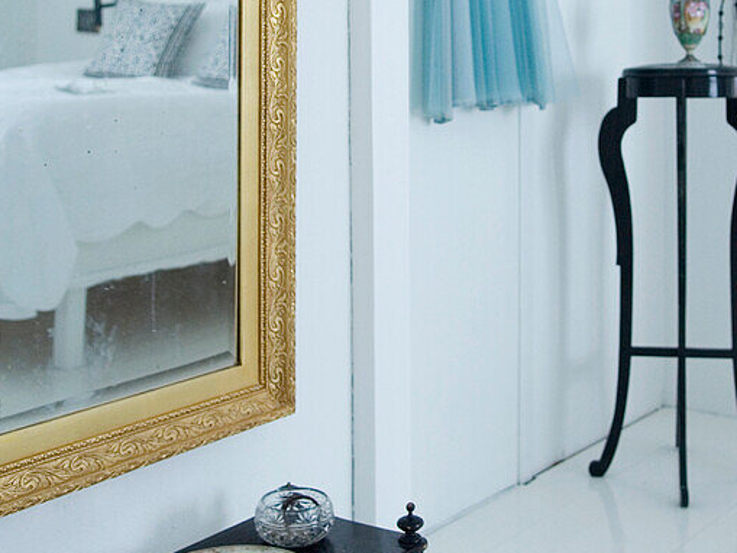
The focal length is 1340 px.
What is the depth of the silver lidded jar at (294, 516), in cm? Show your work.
Edges: (253, 517), (335, 517)
Physical size ≈ 11.4 cm
Size in the image = 335 - 253 = 82 px
Depth = focal length · physical size / size in the image = 1340 · 11.4 / 82 = 186.3 cm
